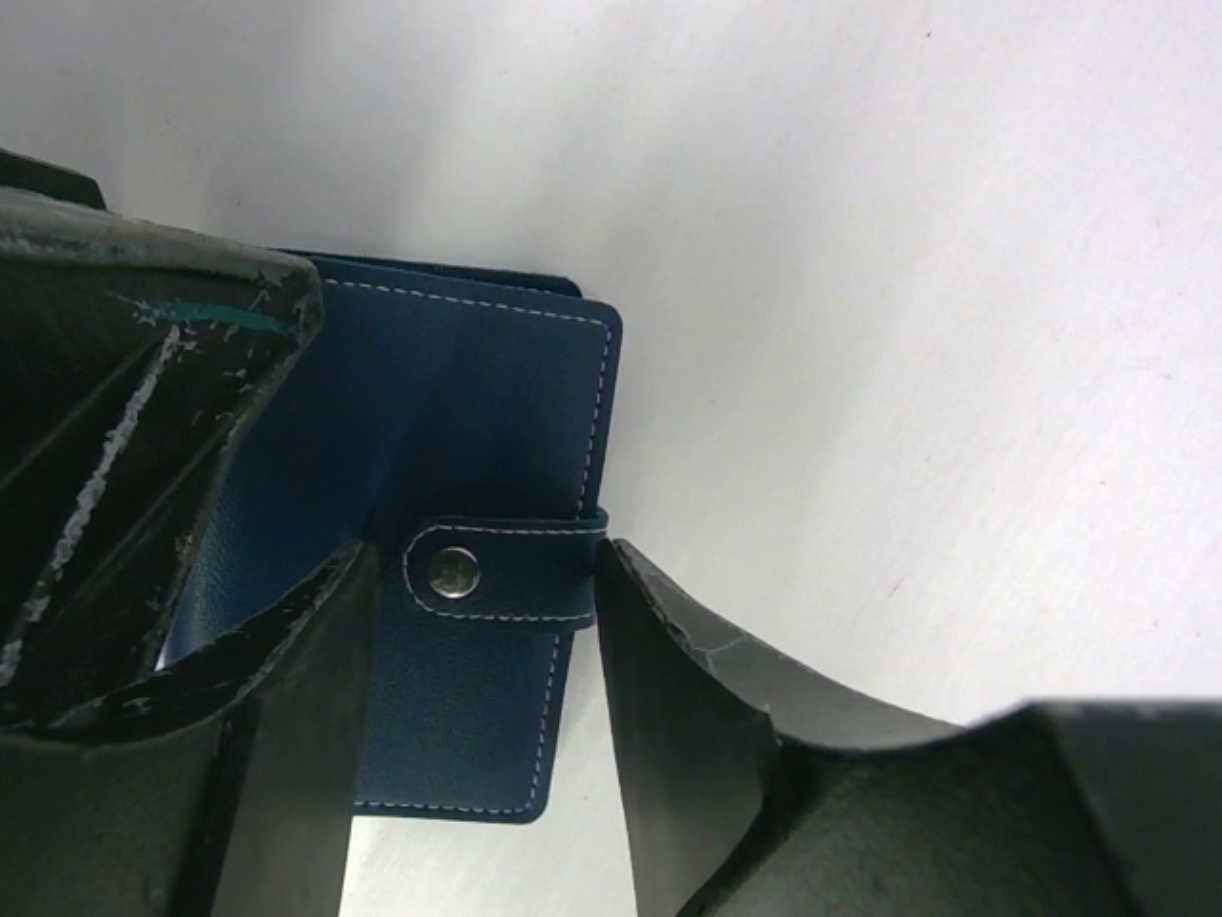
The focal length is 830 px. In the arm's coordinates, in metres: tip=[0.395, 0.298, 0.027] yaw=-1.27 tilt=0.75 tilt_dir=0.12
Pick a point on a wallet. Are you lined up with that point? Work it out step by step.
Wallet: at (426, 440)
Going straight down, the gripper lands at: (479, 548)
Gap right in the image ≈ -0.010 m
Gap up in the image ≈ 0.020 m
Image right, in the arm's axes = (cos(yaw), sin(yaw)) = (cos(-1.27), sin(-1.27)) = (0.296, -0.955)
Image up, in the arm's axes = (-sin(yaw), cos(yaw)) = (0.955, 0.296)
Move = gap right × image right + gap up × image up = -0.010 × (0.296, -0.955) + 0.020 × (0.955, 0.296) = (0.016, 0.015) m
Target = tip + move = (0.395, 0.298) + (0.016, 0.015) = (0.411, 0.313) m
Distance to move = √(0.016² + 0.015²) = 0.022 m
Lined up (within 0.02 m)? 0.022 ≥ 0.02, so no
